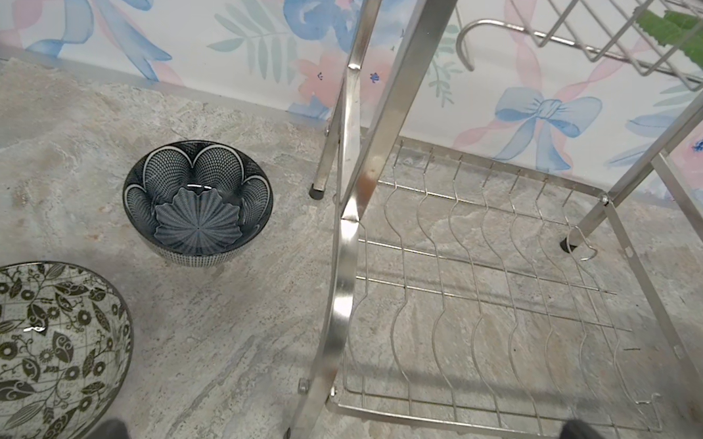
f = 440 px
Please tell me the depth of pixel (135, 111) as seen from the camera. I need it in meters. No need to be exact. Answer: I'd say 0.47m.
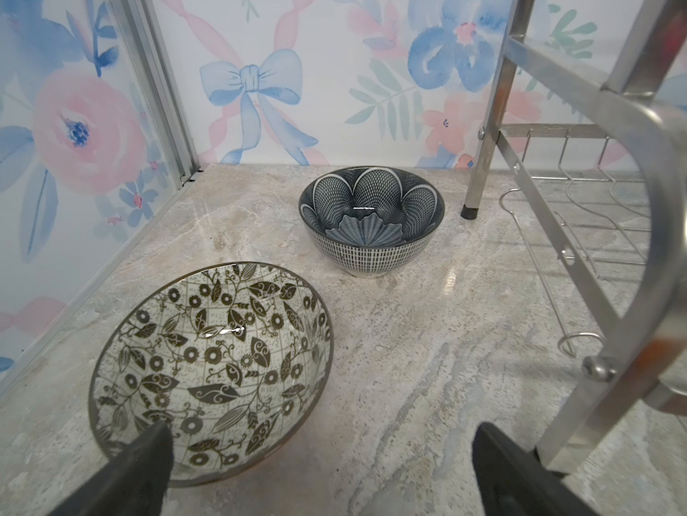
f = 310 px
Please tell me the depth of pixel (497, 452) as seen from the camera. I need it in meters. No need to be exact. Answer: I'd say 0.08m.
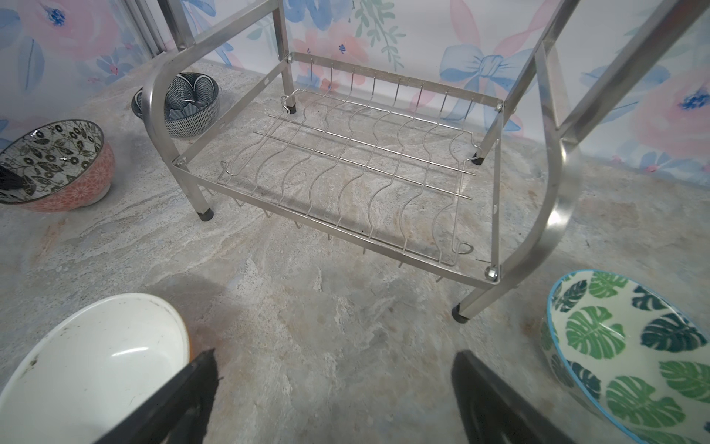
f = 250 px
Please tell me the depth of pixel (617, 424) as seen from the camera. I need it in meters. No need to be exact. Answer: I'd say 0.16m.
